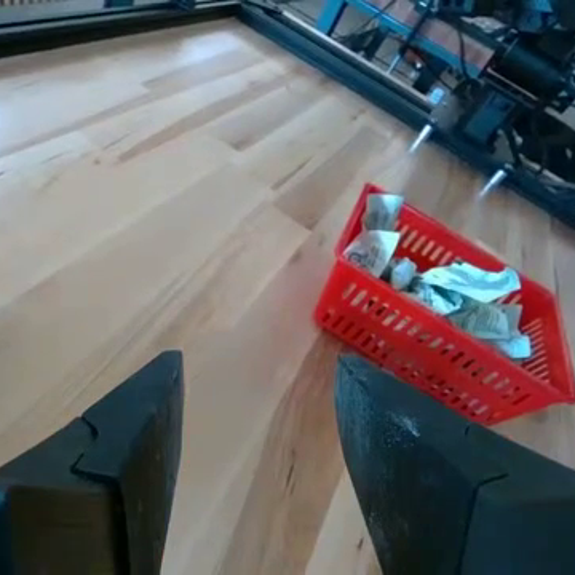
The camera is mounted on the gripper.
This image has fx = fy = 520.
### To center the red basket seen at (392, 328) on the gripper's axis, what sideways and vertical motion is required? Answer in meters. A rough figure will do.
0.09 meters right, 0.07 meters down

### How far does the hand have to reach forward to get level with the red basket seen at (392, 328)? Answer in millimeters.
176 millimeters

